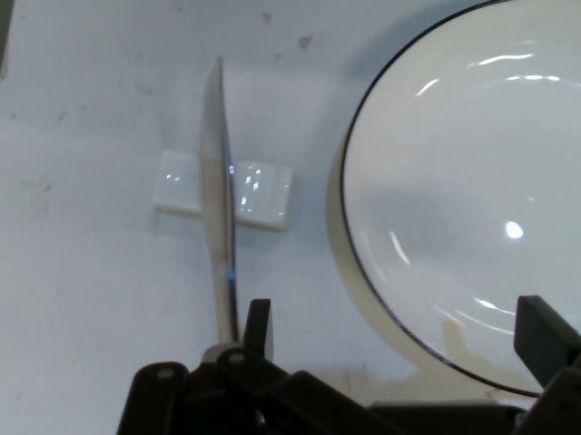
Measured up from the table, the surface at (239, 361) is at 16.1 cm.
